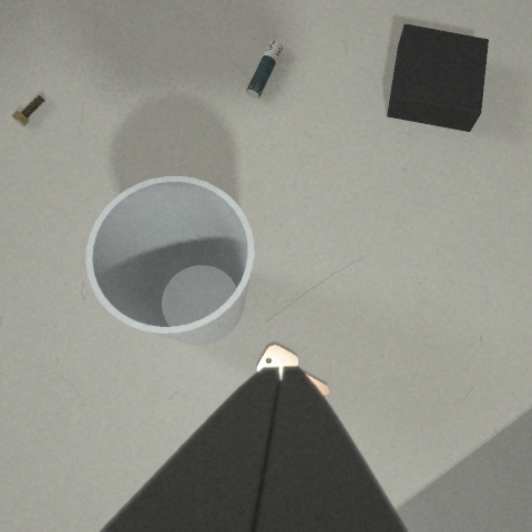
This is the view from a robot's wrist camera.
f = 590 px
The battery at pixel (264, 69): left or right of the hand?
left
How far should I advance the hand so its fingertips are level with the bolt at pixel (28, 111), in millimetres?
about 284 mm
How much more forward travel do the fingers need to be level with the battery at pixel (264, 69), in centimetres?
about 31.0 cm
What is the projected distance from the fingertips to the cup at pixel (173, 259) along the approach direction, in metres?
about 0.214 m
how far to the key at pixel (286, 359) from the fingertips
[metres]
about 0.222 m
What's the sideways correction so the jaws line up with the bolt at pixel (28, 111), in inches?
left: 7.4 in
